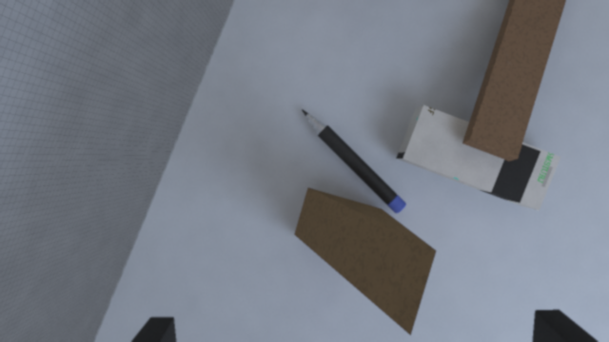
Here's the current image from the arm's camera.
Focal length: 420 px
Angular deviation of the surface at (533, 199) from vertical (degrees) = 90
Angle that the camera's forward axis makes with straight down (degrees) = 2
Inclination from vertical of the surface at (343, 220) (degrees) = 22
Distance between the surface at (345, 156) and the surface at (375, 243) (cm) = 12.4
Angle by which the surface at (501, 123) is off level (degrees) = 10
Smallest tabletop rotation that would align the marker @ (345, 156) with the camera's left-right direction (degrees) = 45
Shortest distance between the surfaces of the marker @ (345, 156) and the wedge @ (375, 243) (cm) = 0.6
